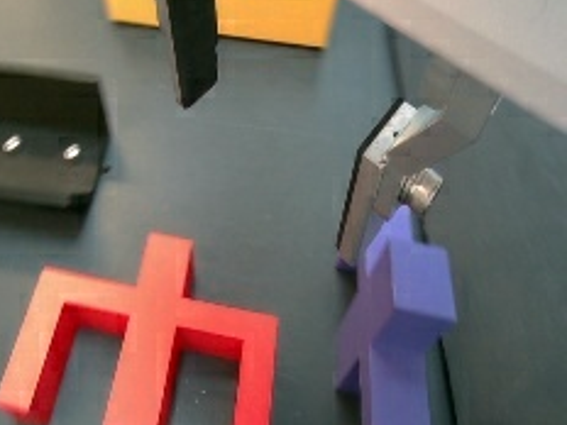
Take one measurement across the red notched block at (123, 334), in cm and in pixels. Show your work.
Physical size: about 15.5 cm
Opposite edges: (27, 313), (273, 368)
Size in pixels = sqrt((273 - 27)^2 + (368 - 313)^2) = 252 px
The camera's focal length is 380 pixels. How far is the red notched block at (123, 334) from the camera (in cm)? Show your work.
Depth = focal length * physical size / size in pixels = 380 * 15.5 / 252 = 23.4 cm
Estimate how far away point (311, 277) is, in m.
0.297
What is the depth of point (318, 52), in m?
0.411
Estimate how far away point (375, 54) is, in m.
0.417
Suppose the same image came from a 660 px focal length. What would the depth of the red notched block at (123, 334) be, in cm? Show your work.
Depth = focal length * physical size / size in pixels = 660 * 15.5 / 252 = 40.6 cm
